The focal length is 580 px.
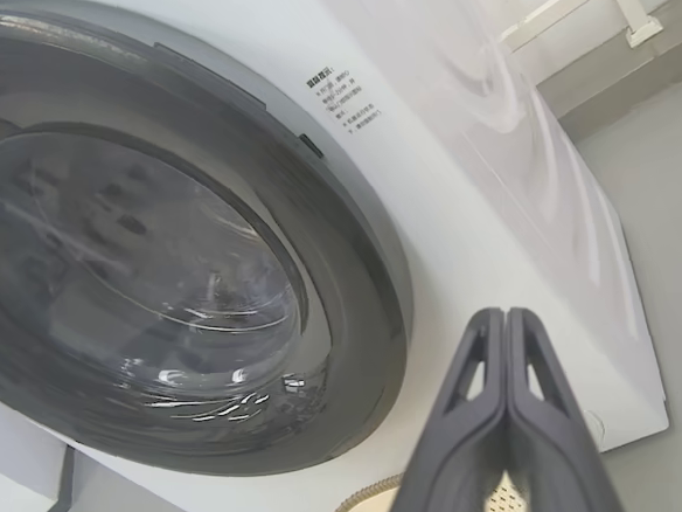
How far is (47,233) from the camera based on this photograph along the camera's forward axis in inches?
22.20

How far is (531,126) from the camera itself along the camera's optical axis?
1.943 ft

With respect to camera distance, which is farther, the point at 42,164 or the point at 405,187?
the point at 42,164

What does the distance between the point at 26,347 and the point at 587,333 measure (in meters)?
0.52

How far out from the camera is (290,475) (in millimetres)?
683

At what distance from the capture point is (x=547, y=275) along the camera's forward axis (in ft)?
1.42

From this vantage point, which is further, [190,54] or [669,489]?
[669,489]

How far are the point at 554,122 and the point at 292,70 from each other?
1.390 ft

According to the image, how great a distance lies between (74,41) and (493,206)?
0.28m

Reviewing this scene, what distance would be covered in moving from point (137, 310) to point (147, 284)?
0.146ft

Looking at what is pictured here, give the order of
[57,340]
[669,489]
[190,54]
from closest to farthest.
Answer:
1. [190,54]
2. [669,489]
3. [57,340]

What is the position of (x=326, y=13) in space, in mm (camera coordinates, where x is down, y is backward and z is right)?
(-152, -363, -9)

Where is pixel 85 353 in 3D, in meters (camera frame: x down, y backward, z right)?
(0.093, -0.633, -0.241)

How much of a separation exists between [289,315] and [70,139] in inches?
8.21

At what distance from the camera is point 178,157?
421 mm

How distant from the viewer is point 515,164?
1.618ft

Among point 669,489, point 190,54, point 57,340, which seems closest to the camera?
point 190,54

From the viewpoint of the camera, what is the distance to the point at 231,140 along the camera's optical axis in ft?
1.27

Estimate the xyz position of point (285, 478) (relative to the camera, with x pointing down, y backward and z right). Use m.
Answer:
(0.250, -0.688, -0.058)

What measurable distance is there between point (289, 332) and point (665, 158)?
2.120 ft

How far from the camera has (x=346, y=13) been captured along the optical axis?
0.38m

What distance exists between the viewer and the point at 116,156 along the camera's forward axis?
1.513 feet

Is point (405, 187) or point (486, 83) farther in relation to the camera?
point (486, 83)
